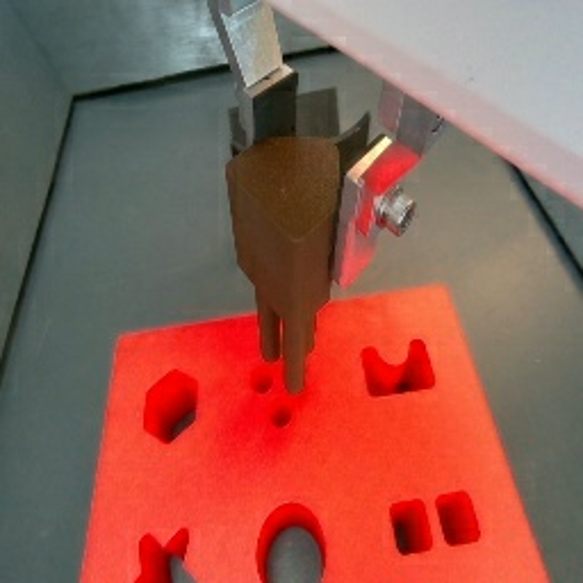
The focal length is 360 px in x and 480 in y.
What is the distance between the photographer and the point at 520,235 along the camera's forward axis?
1.081 ft

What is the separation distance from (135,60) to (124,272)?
255mm

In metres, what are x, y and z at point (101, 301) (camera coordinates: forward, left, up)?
(0.321, 0.166, -0.005)

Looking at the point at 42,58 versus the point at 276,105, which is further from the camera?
the point at 42,58

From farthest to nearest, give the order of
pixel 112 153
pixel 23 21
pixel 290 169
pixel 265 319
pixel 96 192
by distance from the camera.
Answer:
pixel 23 21
pixel 112 153
pixel 96 192
pixel 265 319
pixel 290 169

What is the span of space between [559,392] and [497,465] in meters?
0.110

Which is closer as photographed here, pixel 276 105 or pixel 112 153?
pixel 276 105

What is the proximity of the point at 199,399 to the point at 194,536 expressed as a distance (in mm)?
58

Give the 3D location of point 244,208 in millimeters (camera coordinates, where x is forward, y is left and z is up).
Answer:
(129, 14, 23)

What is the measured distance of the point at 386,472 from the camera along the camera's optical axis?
19.5 centimetres

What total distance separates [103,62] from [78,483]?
1.318ft

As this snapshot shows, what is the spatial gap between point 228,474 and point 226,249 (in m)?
0.181

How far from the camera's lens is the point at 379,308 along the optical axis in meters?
0.243

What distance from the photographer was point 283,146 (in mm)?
132

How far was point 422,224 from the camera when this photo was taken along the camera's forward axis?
34.2 cm

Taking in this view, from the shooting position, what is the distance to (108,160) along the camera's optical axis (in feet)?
1.357

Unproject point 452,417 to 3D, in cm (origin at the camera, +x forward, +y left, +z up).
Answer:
(20.7, -9.8, -5.4)

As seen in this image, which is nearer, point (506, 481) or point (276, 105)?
point (276, 105)

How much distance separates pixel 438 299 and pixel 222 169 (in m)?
0.253

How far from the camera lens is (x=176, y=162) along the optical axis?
1.325ft

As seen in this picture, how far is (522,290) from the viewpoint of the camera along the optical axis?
30.2cm

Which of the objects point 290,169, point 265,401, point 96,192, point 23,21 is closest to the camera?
point 290,169

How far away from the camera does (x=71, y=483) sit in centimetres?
25.0
